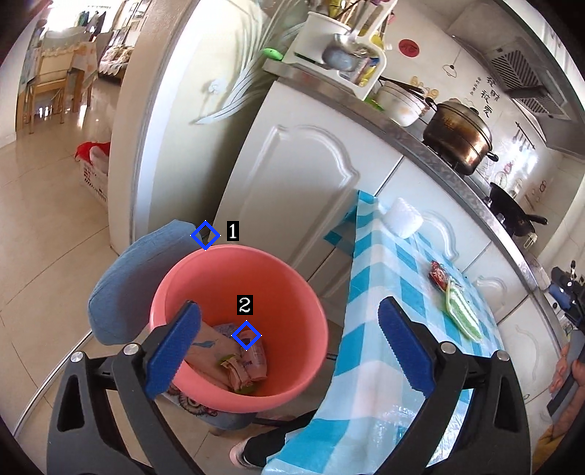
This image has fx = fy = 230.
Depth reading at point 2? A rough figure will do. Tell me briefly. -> Approximately 0.38m.
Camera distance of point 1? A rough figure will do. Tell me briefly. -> Around 0.94m.
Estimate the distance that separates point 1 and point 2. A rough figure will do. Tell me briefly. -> Best guess: 0.66m.
